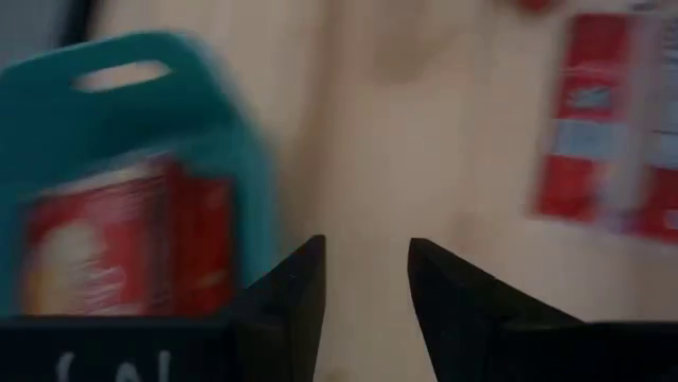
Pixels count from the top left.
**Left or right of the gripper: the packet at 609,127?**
Right

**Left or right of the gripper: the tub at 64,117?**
Left

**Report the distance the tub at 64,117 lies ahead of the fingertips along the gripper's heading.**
About 0.155m

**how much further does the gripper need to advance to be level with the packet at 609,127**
About 0.169m

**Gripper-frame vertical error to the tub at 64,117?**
0.024m up

